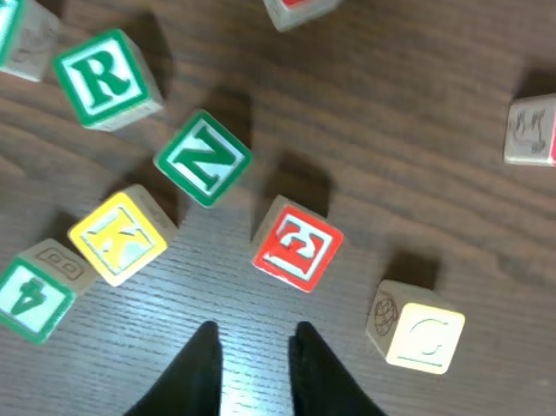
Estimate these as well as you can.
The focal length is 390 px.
(1) Camera distance of the point at (95, 198)?
Solution: 18.2 centimetres
(2) How far off is the point at (156, 92) from the point at (537, 215)?
Solution: 19.8 centimetres
(3) does the point at (537, 215) exceed 13 centimetres in distance from the camera
Solution: yes
(4) Which object has the greater depth, the point at (156, 92) or the point at (384, 302)?
Solution: the point at (384, 302)
